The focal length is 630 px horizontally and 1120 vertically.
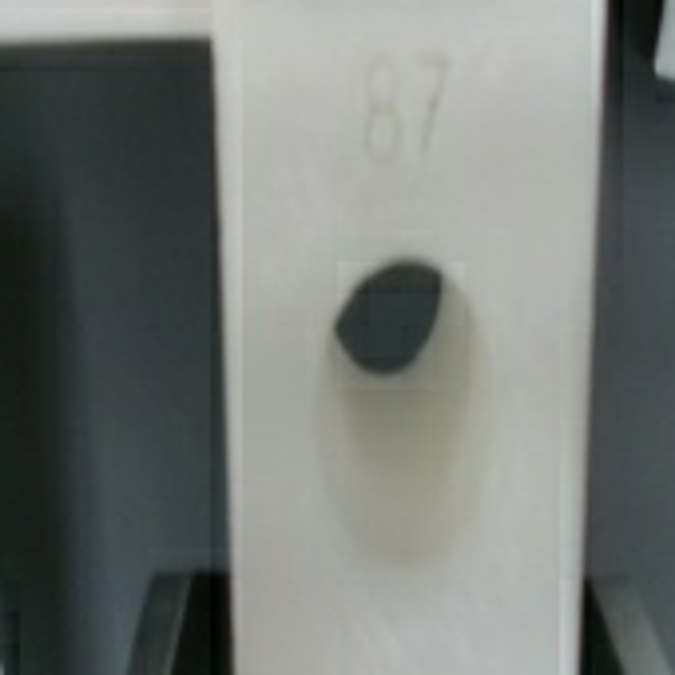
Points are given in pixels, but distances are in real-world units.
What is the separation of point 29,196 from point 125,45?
34 millimetres

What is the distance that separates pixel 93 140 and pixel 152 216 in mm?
18

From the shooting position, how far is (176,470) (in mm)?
174

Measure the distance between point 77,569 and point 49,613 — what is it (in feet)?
0.038

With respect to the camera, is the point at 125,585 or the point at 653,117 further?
the point at 125,585

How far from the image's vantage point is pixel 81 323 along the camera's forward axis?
0.168 m

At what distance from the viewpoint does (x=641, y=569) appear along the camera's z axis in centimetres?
17.5

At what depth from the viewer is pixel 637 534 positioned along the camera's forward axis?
0.173 m

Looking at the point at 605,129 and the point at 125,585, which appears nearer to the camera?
the point at 605,129

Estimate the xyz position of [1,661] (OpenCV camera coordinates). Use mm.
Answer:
(-96, 52, 183)

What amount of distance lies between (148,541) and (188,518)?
0.039 ft

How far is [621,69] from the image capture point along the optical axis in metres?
0.154

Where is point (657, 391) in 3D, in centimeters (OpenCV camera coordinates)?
(8.5, 0.8, 16.7)

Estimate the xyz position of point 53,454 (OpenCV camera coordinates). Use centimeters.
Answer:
(-7.7, 1.8, 17.4)

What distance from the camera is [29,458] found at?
174 millimetres

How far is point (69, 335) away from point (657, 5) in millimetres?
157

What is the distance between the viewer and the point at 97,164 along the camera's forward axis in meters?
0.161

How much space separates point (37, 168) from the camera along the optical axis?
162mm

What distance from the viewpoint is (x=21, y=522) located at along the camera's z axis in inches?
6.96
